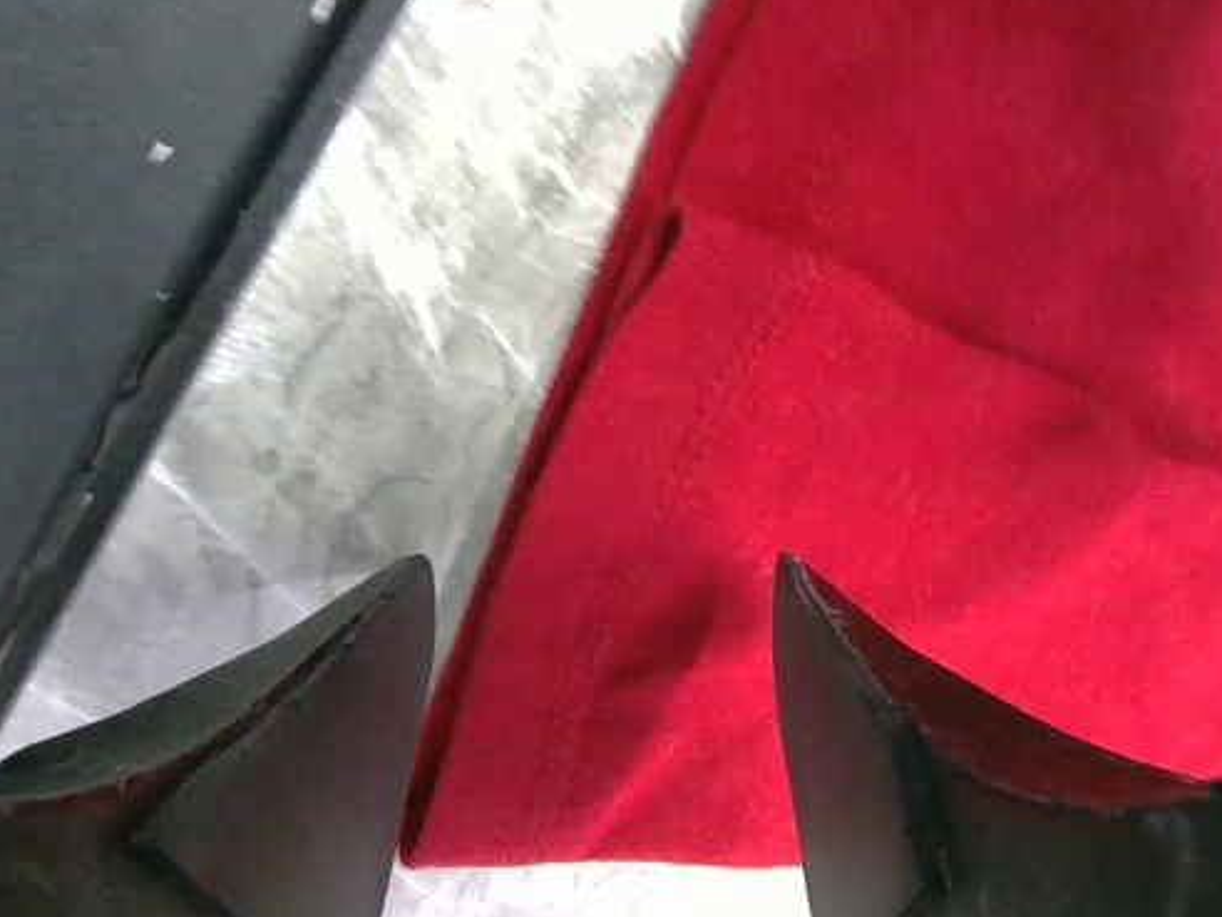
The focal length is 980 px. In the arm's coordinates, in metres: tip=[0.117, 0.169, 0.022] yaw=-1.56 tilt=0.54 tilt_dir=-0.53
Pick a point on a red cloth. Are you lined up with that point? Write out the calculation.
Red cloth: pixel (997, 309)
Going straight down, the gripper lands at: (577, 539)
Error right in the picture ~ 0.074 m
Error up in the picture ~ 0.032 m
Picture right, in the arm's axes = (cos(yaw), sin(yaw)) = (cos(-1.56), sin(-1.56)) = (0.011, -1.000)
Picture up, in the arm's axes = (-sin(yaw), cos(yaw)) = (1.000, 0.011)
Move = error right * picture right + error up * picture up = 0.074 * (0.011, -1.000) + 0.032 * (1.000, 0.011) = (0.033, -0.074) m
Goal = tip + move = (0.117, 0.169) + (0.033, -0.074) = (0.150, 0.095) m
Distance to move = sqrt(0.033**2 + (-0.074)**2) = 0.081 m
Lined up (within 0.02 m)? 0.081 >= 0.02, so no
